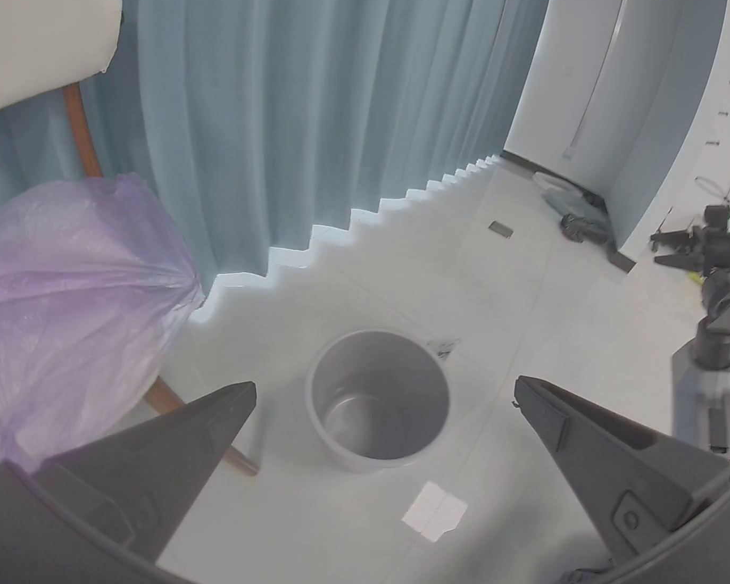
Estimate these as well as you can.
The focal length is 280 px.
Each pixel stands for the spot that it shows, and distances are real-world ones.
The straight-line distance between the spot at (x=157, y=52) and the spot at (x=483, y=89) is one hundred fifty-one centimetres.
The distance from the camera to the spot at (x=469, y=321) comes out to eighty-five centimetres.
Between the spot at (x=167, y=378) and the spot at (x=515, y=58), the one lying at greater depth is the spot at (x=515, y=58).
From the lens, the spot at (x=483, y=89) is about one hundred sixteen centimetres away.
The spot at (x=451, y=199) sits one hundred thirty-nine centimetres from the camera.
Taking depth into account, the spot at (x=167, y=378) and the spot at (x=469, y=321) are eighty-five centimetres apart.
